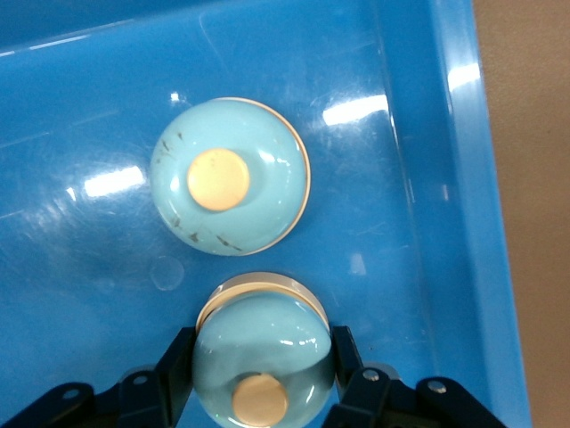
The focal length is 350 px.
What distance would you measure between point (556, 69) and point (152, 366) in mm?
224

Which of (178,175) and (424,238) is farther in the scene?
(424,238)

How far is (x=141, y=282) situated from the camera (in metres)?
0.158

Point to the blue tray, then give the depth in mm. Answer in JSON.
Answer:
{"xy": [427, 135], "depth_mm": 133}

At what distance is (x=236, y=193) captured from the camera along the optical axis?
0.109 m

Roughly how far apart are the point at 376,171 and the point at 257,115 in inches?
2.36

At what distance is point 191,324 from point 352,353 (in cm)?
7.6

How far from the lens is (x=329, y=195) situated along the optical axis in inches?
6.03

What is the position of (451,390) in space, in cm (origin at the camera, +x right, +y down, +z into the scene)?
(4.9, 5.2, 10.1)

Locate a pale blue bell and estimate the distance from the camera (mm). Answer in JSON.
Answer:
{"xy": [258, 349], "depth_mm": 125}

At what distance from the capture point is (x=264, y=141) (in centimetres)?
11.9

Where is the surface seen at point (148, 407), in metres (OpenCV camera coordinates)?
(-0.038, 0.052, 0.093)

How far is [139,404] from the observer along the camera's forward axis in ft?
0.322

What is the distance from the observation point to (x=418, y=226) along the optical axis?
0.500 ft

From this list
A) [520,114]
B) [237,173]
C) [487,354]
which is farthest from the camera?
[520,114]

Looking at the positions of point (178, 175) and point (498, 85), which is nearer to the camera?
point (178, 175)

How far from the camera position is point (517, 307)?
0.162 metres

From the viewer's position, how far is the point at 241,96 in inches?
5.82

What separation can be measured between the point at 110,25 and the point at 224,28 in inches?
1.89
